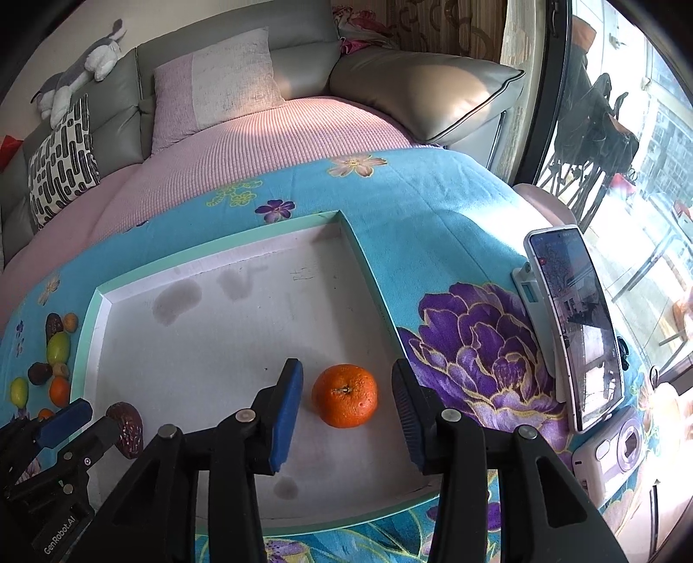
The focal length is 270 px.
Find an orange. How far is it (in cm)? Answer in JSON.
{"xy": [345, 392], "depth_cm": 13.9}
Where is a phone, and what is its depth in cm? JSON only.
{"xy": [557, 251], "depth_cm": 15.8}
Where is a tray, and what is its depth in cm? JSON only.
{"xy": [184, 337], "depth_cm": 19.9}
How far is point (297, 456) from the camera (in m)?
0.146
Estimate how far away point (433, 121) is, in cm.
39.3
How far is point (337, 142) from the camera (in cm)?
41.1
